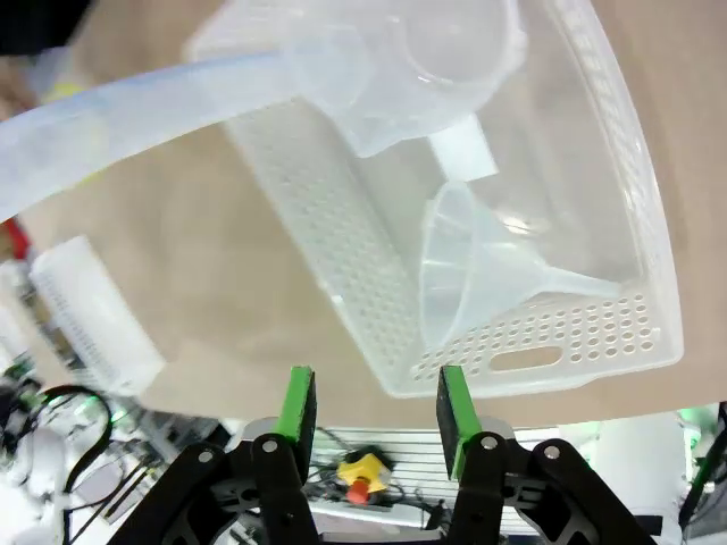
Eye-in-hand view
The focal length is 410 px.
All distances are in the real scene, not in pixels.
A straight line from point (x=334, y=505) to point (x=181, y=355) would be 21.7 inches long.
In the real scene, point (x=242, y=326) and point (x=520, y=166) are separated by 14.4 inches, point to point.
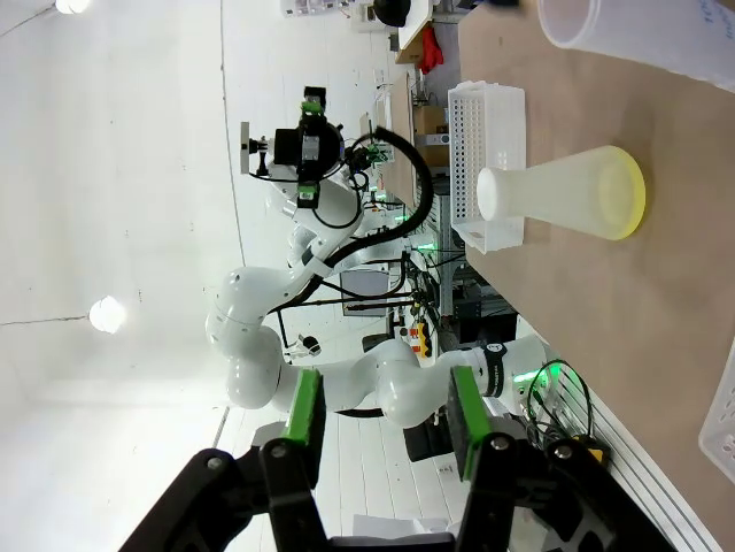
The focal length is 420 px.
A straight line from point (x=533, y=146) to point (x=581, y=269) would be 8.7 inches long.
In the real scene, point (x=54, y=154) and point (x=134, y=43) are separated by 65.7 inches, point to point.
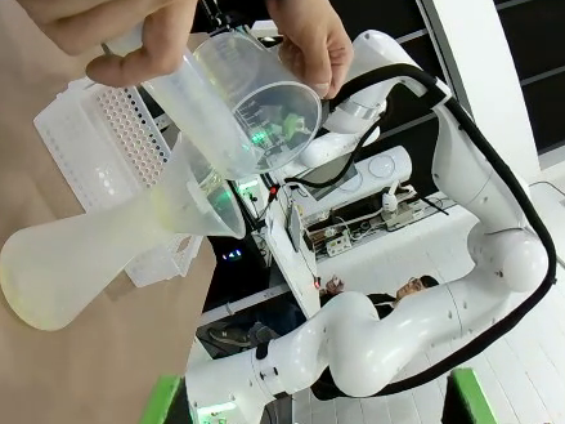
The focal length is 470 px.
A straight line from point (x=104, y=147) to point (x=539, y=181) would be 197.1 inches long.
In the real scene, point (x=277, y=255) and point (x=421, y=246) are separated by 119.4 inches, point to point.
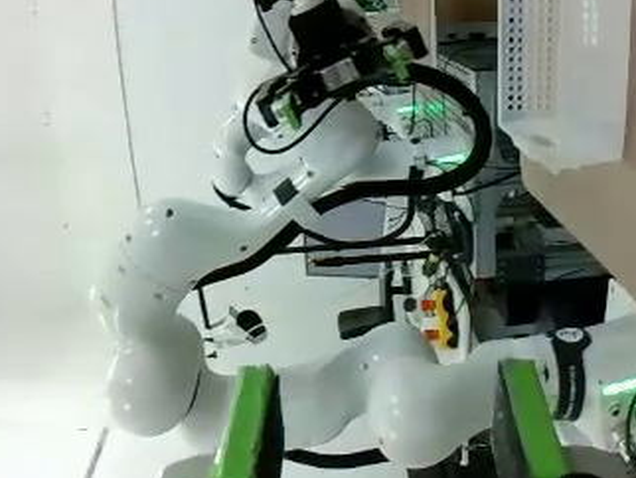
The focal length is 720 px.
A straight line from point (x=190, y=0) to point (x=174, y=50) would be 12.9 inches long.
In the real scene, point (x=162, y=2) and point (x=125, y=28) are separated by 11.5 inches, point to point.
